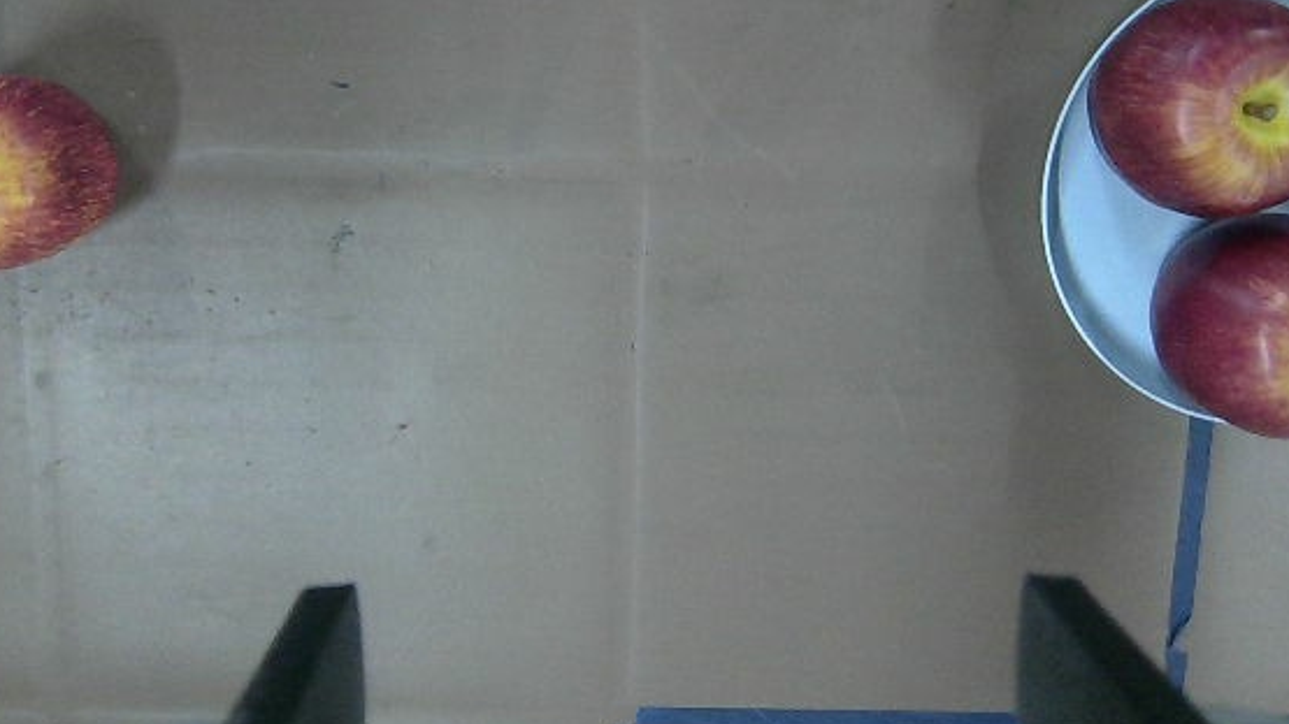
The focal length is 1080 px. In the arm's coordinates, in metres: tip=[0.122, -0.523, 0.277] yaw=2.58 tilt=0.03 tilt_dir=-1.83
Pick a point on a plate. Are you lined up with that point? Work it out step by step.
Plate: at (1106, 240)
Spot straight below the gripper: (643, 307)
Offset right in the picture ≈ 0.180 m
Offset up in the picture ≈ 0.025 m
Picture right, in the arm's axes = (cos(yaw), sin(yaw)) = (cos(2.58), sin(2.58)) = (-0.846, 0.533)
Picture up, in the arm's axes = (-sin(yaw), cos(yaw)) = (-0.533, -0.846)
Move = offset right × picture right + offset up × picture up = 0.180 × (-0.846, 0.533) + 0.025 × (-0.533, -0.846) = (-0.166, 0.075) m
Goal = tip + move = (0.122, -0.523) + (-0.166, 0.075) = (-0.044, -0.448) m
Distance to move = √((-0.166)² + 0.075²) = 0.182 m
Lined up (within 0.02 m)? 0.182 ≥ 0.02, so no
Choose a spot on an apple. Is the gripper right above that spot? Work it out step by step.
Apple: at (3, 161)
Spot straight below the gripper: (643, 307)
Offset right in the picture ≈ -0.219 m
Offset up in the picture ≈ 0.064 m
Picture right, in the arm's axes = (cos(yaw), sin(yaw)) = (cos(2.58), sin(2.58)) = (-0.846, 0.533)
Picture up, in the arm's axes = (-sin(yaw), cos(yaw)) = (-0.533, -0.846)
Move = offset right × picture right + offset up × picture up = -0.219 × (-0.846, 0.533) + 0.064 × (-0.533, -0.846) = (0.151, -0.171) m
Goal = tip + move = (0.122, -0.523) + (0.151, -0.171) = (0.273, -0.694) m
Distance to move = √(0.151² + (-0.171)²) = 0.228 m
Lined up (within 0.02 m)? 0.228 ≥ 0.02, so no
